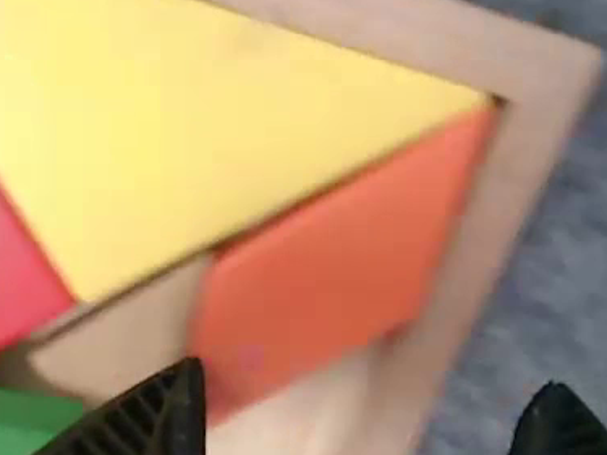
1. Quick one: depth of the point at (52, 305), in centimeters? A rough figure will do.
about 11 cm
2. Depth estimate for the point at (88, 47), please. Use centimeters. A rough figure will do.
about 10 cm
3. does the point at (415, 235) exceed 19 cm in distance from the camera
nope
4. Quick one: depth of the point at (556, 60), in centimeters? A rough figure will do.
about 11 cm
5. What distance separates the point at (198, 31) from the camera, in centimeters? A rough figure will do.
about 10 cm
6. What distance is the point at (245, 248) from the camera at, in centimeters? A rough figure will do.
about 11 cm
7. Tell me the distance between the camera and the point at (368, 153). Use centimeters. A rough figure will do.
about 11 cm
